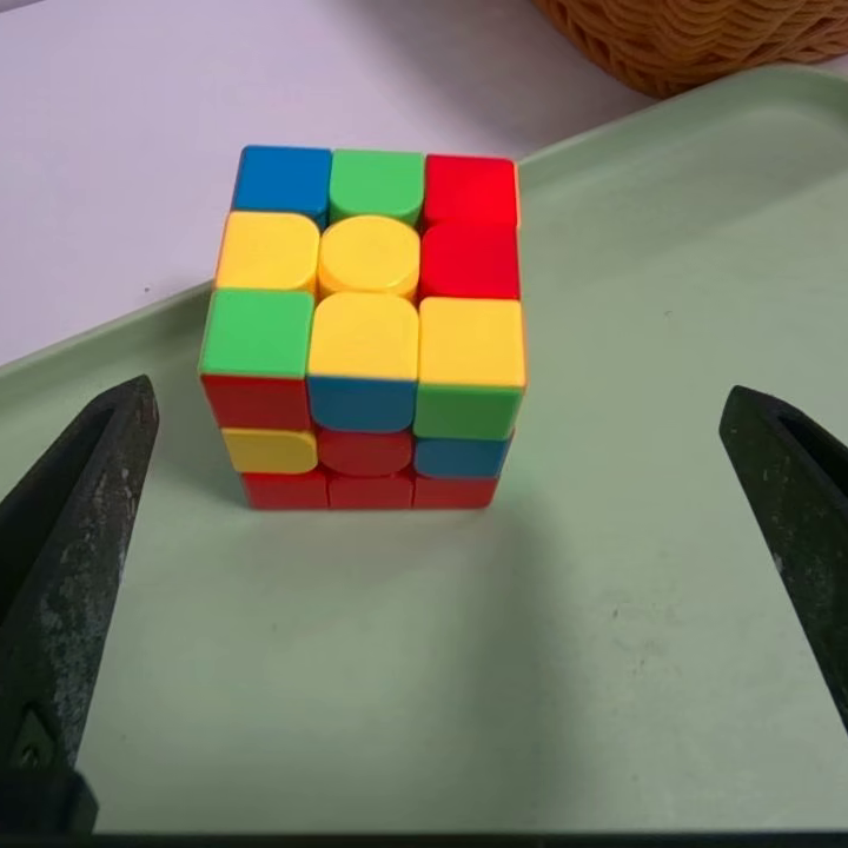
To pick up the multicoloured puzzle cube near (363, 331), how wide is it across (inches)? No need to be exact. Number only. 2
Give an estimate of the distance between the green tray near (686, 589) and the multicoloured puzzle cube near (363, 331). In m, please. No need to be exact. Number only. 0.09
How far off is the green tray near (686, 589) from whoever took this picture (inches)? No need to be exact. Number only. 7
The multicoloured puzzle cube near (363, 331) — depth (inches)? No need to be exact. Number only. 5
